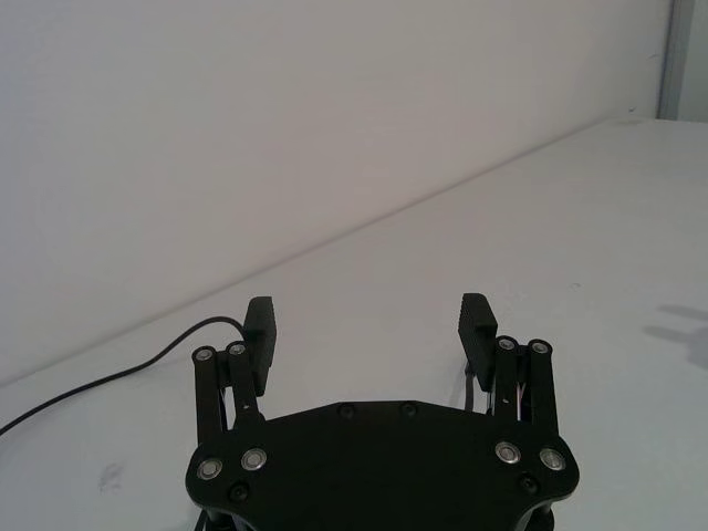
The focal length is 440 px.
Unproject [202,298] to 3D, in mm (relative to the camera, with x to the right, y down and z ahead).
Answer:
(-181, 37, 525)

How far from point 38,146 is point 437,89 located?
482 millimetres

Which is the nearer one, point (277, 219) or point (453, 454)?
point (453, 454)

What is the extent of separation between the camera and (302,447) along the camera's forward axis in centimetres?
10.9

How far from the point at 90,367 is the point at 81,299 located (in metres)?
0.07

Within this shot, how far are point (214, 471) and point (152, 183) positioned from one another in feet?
1.37

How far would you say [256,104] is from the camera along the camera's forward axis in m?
0.49

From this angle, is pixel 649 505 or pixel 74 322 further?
pixel 74 322

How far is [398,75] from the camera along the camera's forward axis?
22.39 inches

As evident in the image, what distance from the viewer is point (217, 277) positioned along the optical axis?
532 millimetres

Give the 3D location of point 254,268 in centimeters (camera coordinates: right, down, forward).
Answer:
(-12.5, 0.1, 55.6)

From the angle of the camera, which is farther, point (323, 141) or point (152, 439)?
point (323, 141)

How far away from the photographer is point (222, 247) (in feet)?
1.72

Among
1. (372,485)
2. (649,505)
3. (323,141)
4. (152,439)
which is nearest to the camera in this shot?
(372,485)

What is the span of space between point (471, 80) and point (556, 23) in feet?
0.63

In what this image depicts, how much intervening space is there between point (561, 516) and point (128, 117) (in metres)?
0.47

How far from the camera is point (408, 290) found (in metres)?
0.44

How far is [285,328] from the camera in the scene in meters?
0.42

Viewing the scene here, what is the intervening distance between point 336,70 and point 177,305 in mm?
340

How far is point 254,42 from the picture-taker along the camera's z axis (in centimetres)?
46.1

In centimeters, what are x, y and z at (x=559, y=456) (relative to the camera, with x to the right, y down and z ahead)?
(5.0, 4.6, 10.6)

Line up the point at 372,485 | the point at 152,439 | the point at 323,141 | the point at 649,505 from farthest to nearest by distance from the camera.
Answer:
the point at 323,141 → the point at 152,439 → the point at 649,505 → the point at 372,485

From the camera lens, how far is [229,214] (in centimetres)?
51.4
